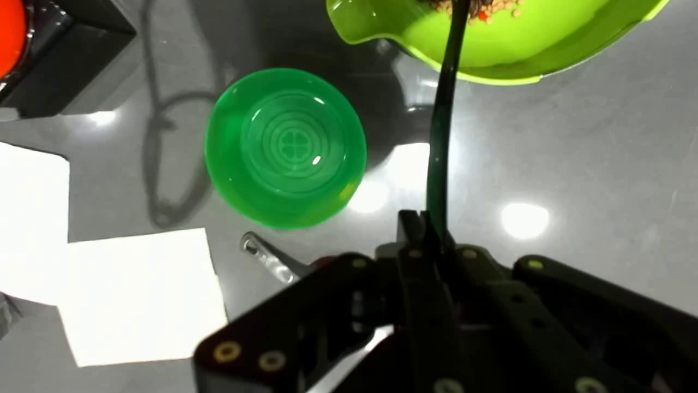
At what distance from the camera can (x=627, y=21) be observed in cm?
22.8

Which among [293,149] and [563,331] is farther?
[293,149]

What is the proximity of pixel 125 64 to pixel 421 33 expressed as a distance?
0.241 m

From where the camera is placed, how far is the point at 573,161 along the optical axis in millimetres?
332

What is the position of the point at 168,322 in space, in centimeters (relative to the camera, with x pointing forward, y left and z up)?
(39.5, 18.0, -12.4)

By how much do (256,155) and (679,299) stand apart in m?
0.396

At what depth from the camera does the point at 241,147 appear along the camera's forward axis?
333 millimetres

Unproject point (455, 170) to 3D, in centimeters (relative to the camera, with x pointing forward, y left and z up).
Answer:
(33.9, -8.9, 2.3)

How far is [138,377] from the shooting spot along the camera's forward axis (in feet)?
1.372

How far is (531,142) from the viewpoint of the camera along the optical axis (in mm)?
329

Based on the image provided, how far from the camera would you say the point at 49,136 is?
0.351 m

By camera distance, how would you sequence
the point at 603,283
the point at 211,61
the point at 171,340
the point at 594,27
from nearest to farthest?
the point at 603,283, the point at 594,27, the point at 211,61, the point at 171,340

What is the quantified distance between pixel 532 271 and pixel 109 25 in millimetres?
329

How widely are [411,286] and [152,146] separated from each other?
317 millimetres

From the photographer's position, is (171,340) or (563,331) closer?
(563,331)

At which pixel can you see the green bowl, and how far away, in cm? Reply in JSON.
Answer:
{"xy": [229, 180], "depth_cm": 31.3}

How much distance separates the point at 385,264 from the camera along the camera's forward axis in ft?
0.422

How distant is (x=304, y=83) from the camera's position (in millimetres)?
306
